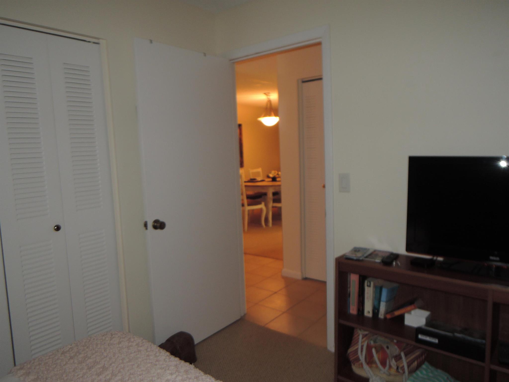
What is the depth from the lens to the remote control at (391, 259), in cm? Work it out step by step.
Opposite edges: (383, 264), (397, 253)
Physical size across the view ≈ 9.8 cm
Apparent size = √((397 − 383)² + (264 − 253)²) = 18 px
Focal length ≈ 350 px
Distance from the camera = focal length × physical size / apparent size = 350 × 9.8 / 18 = 190.6 cm
